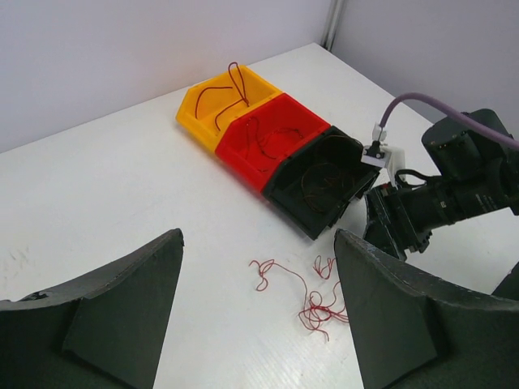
Using the black plastic bin seen at (x=312, y=186) as the anchor, say whether the yellow plastic bin seen at (x=213, y=103) is right or left of it in the image.
A: right
B: left
Answer: B
Based on the photo, is the black plastic bin seen at (x=312, y=186) too wide to grip with fingers that open to 0.2 m?
A: No
B: Yes
Answer: A
what move in the camera's directions, left/right, up/down and forward/back, gets the red plastic bin seen at (x=260, y=139) to where the black plastic bin seen at (x=312, y=186) is?
A: right: 0.095 m; down: 0.094 m; back: 0.045 m
B: left: 0.095 m; up: 0.094 m; back: 0.045 m
C: right: 0.095 m; up: 0.094 m; back: 0.045 m
D: left: 0.095 m; down: 0.094 m; back: 0.045 m
Answer: A
The black plastic bin seen at (x=312, y=186) doesn't move. Which direction in the frame, up or down, does the yellow plastic bin seen at (x=213, y=103) have to travel to reach it?
A: down
B: up
Answer: A
